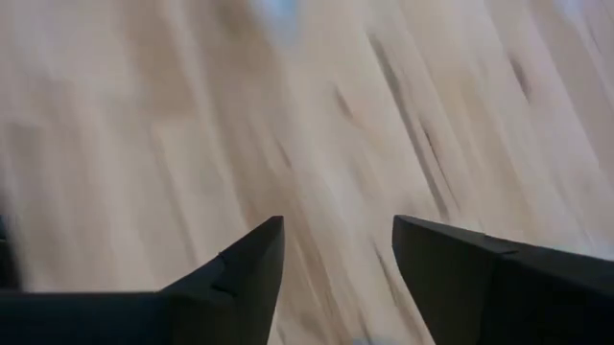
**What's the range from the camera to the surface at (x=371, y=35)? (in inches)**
12.5 in

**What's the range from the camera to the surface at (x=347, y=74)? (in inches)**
12.2 in

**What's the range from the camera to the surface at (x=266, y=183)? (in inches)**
11.4 in

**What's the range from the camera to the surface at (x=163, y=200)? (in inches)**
11.1 in

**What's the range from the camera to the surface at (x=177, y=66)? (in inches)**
11.9 in

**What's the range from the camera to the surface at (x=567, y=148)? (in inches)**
12.3 in

